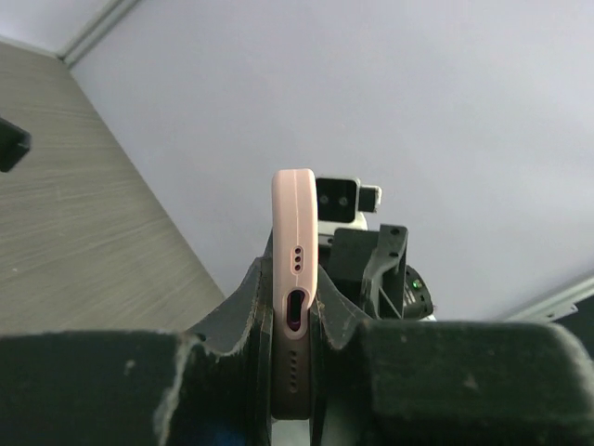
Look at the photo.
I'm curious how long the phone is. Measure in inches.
2.7
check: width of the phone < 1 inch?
yes
